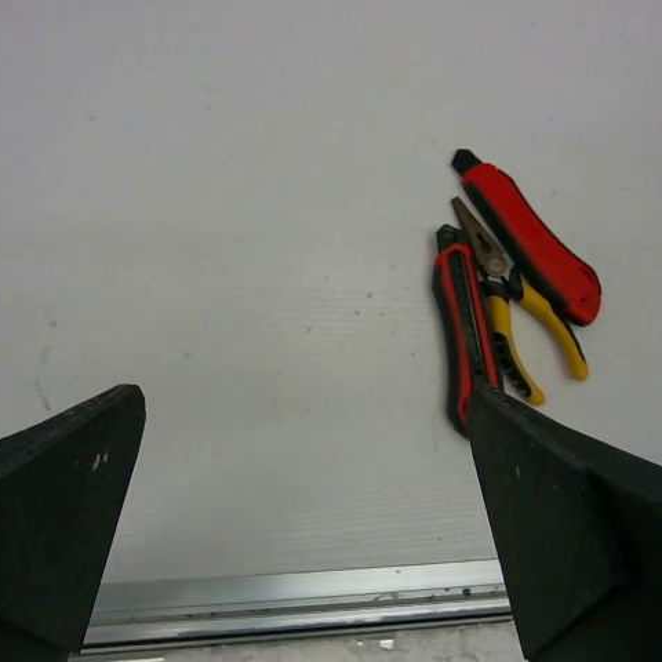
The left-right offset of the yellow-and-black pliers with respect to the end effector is 5 in to the right.
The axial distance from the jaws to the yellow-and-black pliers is 8 in.
